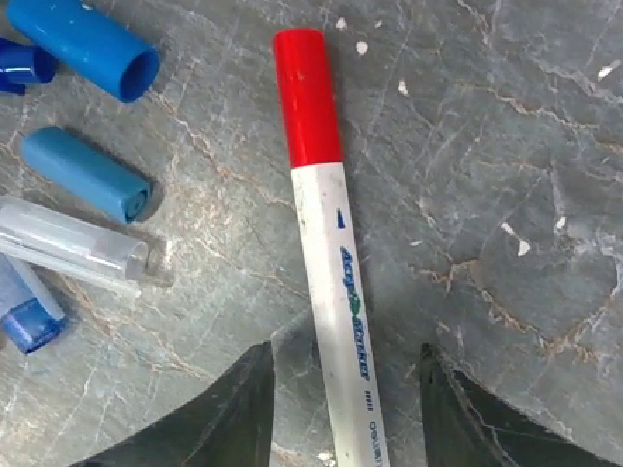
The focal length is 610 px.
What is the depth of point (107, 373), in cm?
16.8
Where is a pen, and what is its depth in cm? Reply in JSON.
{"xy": [301, 56], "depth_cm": 13.5}
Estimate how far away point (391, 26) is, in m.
0.141
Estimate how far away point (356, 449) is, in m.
0.149
